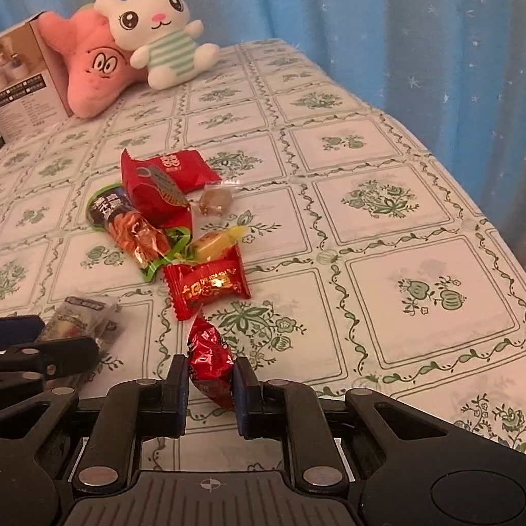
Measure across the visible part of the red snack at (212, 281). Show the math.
Physical size: about 4.3 cm
Opposite edges: (170, 294), (243, 272)
Apparent size = sqrt((243 - 170)^2 + (294 - 272)^2) = 76 px
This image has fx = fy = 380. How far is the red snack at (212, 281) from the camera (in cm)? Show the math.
Distance = focal length * physical size / apparent size = 380 * 4.3 / 76 = 21.5 cm
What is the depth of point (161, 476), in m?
0.06
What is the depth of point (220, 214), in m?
0.27
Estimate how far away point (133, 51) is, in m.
0.51
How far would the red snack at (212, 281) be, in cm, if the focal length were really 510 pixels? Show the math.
Distance = focal length * physical size / apparent size = 510 * 4.3 / 76 = 28.9 cm
